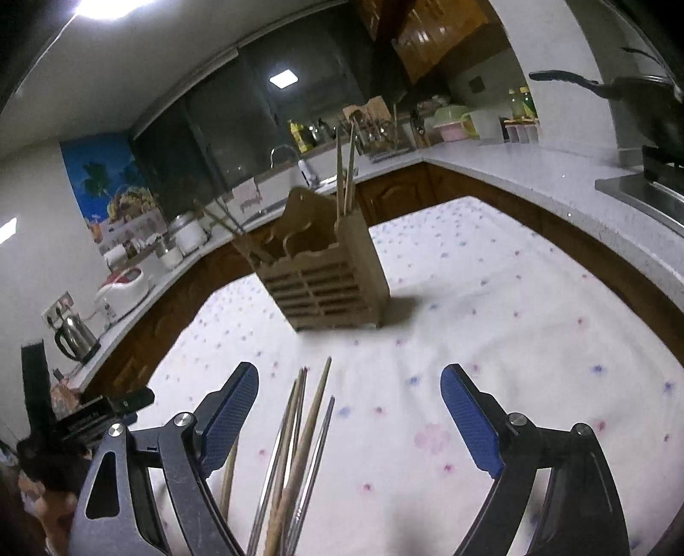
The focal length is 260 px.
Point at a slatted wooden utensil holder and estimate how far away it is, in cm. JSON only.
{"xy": [324, 275], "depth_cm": 29.8}
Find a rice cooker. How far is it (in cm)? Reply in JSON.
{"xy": [188, 232], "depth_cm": 162.4}
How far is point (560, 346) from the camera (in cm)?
17.8
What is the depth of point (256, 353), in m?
0.377
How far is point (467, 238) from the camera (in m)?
0.404
